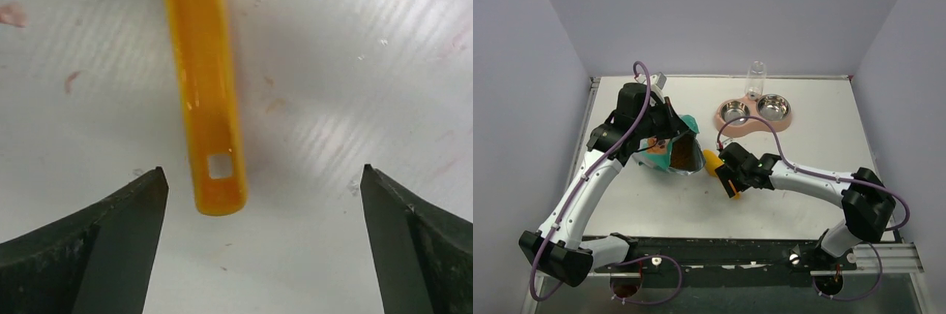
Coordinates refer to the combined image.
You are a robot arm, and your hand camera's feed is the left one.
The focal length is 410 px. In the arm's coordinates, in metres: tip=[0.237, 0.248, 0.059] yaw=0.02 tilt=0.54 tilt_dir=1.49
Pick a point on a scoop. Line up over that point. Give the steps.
Scoop: pixel (199, 82)
Going straight down, the gripper lands at: (261, 134)
Gap right in the picture ≈ -0.024 m
Gap up in the picture ≈ 0.028 m
Picture right, in the arm's axes = (cos(yaw), sin(yaw)) = (cos(0.02), sin(0.02)) = (1.000, 0.020)
Picture up, in the arm's axes = (-sin(yaw), cos(yaw)) = (-0.020, 1.000)
Move = gap right · picture right + gap up · picture up = -0.024 · (1.000, 0.020) + 0.028 · (-0.020, 1.000) = (-0.025, 0.028) m
Target = tip + move = (0.237, 0.248) + (-0.025, 0.028) = (0.212, 0.276) m
Length of the move = √((-0.025)² + 0.028²) = 0.038 m
Lined up before the move (within 0.02 m)? 0.038 ≥ 0.02, so no
